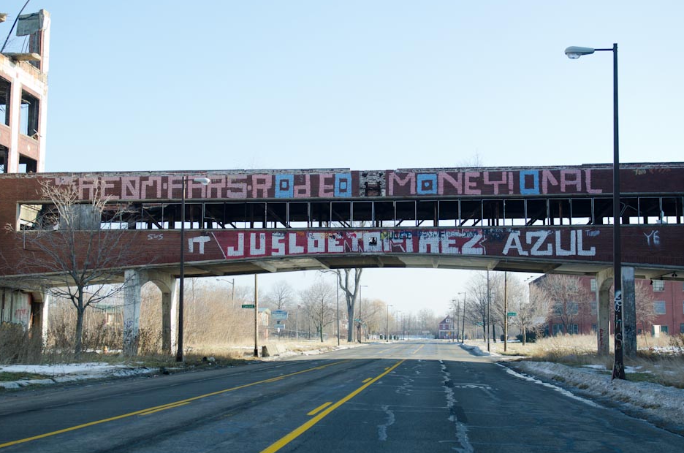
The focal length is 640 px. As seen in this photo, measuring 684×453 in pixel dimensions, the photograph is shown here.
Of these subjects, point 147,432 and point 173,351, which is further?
point 173,351

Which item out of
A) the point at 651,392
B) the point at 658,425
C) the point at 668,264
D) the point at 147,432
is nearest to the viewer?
the point at 147,432

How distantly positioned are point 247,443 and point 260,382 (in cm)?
1182

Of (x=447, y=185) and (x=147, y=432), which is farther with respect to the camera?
(x=447, y=185)

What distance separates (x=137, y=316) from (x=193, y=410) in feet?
80.9

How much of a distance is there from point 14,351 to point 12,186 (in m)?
15.3

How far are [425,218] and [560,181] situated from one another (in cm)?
949

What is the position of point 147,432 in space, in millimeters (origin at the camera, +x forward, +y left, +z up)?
(9842, 2972, -3140)

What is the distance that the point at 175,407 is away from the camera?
1319 cm

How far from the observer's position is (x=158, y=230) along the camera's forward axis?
36.5 metres

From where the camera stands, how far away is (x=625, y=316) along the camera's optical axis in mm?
33767

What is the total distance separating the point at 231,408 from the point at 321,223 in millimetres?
26427

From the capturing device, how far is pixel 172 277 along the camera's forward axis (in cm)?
4007

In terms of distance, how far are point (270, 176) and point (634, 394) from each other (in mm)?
24873

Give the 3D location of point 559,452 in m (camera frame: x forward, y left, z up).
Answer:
(8.99, -3.04, -3.16)

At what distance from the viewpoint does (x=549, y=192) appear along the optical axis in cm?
3530

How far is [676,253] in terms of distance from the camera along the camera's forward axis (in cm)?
3388

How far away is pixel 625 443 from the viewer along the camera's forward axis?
986 centimetres

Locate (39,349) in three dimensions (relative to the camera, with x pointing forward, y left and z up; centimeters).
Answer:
(2581, 1212, -493)

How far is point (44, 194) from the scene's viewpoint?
36.9 meters

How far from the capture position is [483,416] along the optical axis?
503 inches

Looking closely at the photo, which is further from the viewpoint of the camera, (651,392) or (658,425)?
(651,392)

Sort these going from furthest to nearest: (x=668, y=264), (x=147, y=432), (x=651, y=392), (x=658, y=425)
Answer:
(x=668, y=264)
(x=651, y=392)
(x=658, y=425)
(x=147, y=432)
